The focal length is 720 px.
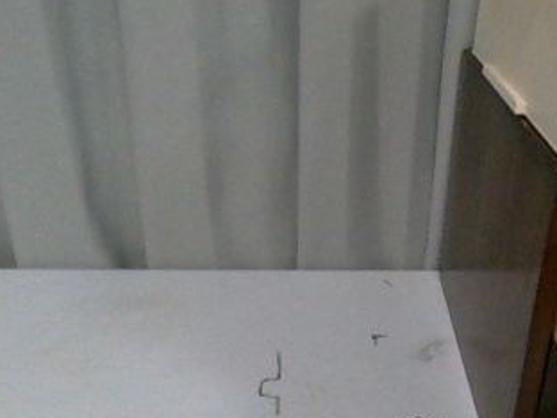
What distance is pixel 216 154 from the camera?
63.2 cm

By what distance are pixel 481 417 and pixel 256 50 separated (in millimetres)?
335

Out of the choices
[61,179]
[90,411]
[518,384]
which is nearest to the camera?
[518,384]

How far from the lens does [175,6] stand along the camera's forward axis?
1.884 ft

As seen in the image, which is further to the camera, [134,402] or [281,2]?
[281,2]

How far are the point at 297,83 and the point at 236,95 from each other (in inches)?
2.03

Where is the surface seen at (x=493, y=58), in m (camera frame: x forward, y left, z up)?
(0.487, -0.148, 0.103)

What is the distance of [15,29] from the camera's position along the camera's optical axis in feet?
1.91

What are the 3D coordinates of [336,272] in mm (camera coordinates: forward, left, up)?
(685, -57, -62)

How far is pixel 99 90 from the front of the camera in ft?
2.02

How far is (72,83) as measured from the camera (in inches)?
23.97

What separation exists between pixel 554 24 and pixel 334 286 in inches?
14.17

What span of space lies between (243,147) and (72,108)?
14.3 cm

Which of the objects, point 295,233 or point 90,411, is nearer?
point 90,411

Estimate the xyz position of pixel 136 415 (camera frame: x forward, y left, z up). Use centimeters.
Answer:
(50.8, 10.1, -14.8)

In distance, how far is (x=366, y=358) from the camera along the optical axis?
559 mm

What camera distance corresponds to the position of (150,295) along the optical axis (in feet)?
2.17

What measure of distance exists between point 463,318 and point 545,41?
24.8cm

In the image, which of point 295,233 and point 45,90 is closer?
point 45,90

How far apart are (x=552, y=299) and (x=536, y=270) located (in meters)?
0.02

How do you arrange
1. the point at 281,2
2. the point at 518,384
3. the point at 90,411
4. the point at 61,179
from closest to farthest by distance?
the point at 518,384
the point at 90,411
the point at 281,2
the point at 61,179

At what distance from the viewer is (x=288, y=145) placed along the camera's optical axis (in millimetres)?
629

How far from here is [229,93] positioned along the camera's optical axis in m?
0.61
